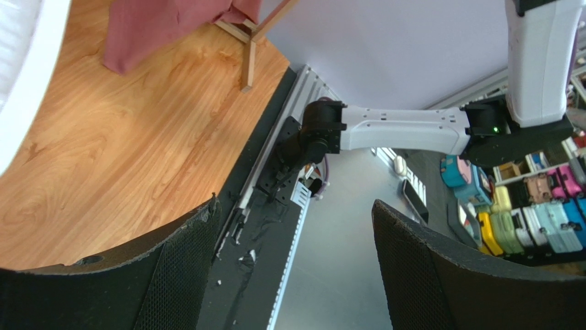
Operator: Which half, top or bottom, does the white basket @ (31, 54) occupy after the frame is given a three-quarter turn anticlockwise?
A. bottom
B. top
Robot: B
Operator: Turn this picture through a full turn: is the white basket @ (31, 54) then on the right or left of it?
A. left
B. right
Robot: A
